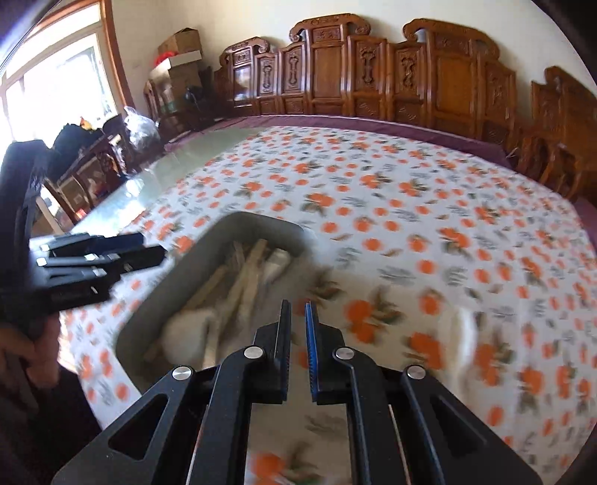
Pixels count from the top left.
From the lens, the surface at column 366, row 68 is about 896 mm away.
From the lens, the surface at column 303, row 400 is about 159 mm away.
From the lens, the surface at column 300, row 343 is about 197 mm away.
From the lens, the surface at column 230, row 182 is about 436 mm away.
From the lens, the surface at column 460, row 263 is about 224 mm away.
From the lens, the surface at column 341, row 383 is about 68 mm away.
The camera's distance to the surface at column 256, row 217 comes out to 253 mm.
